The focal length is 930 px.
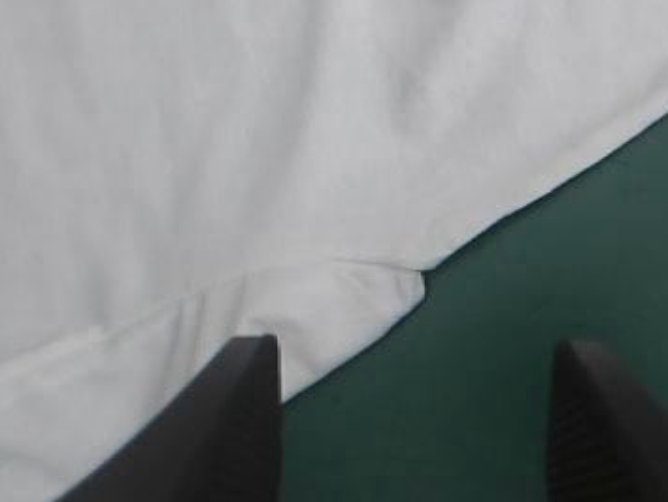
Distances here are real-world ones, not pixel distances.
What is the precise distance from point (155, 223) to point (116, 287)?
1.03 inches

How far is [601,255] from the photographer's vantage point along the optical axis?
0.30 m

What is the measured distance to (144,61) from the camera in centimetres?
34.6

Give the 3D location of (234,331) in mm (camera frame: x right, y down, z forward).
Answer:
(-32, 26, 316)

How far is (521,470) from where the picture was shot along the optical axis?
0.30 m

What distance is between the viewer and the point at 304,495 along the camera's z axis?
318 mm

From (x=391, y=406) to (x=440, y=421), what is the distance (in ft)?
0.06

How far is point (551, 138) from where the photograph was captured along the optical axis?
30.6cm

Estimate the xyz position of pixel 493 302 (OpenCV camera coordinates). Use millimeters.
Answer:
(53, 17, 308)

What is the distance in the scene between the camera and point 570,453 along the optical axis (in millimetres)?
108

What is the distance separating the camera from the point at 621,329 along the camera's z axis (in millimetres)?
298

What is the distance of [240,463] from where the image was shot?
0.335 feet

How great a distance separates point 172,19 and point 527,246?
0.507ft

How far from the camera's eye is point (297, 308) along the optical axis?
32.1 cm

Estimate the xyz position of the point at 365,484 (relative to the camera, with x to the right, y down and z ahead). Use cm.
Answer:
(1.1, 7.5, 31.3)
